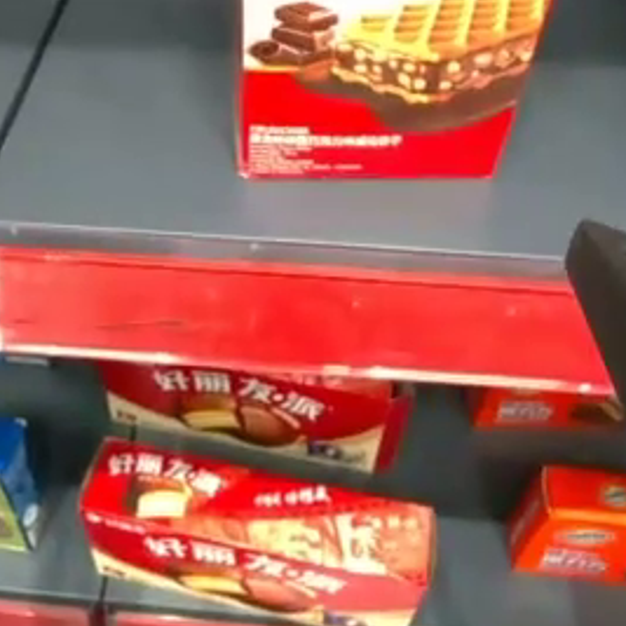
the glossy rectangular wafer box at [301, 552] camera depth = 50.8 cm
